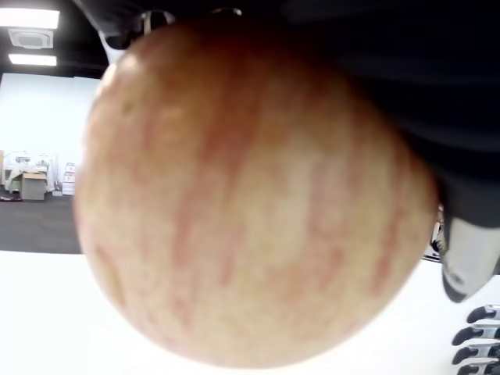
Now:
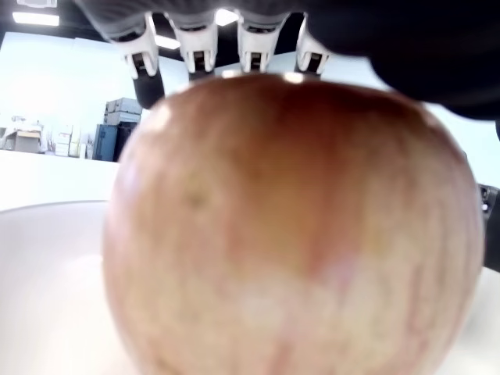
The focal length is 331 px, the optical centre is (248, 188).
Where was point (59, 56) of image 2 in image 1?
[59, 96]
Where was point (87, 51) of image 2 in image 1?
[87, 89]
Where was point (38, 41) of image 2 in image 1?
[37, 81]
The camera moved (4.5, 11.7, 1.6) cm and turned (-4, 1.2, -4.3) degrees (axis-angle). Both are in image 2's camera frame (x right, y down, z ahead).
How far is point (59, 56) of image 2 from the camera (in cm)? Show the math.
In image 1: (59, 96)
Lens distortion: too large to triangulate
Depth by eye ≈ 407.8 cm
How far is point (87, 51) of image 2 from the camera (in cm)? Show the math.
In image 1: (87, 89)
Lens distortion: too large to triangulate
Depth by eye ≈ 433.0 cm
